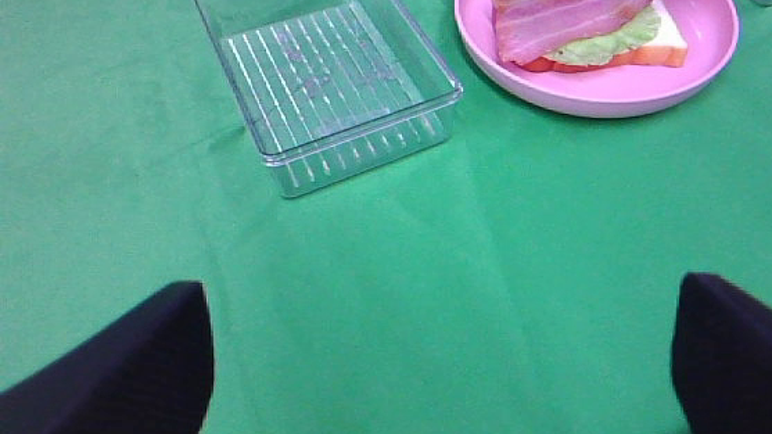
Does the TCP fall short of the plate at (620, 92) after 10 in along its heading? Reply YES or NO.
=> YES.
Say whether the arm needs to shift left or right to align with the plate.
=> Right.
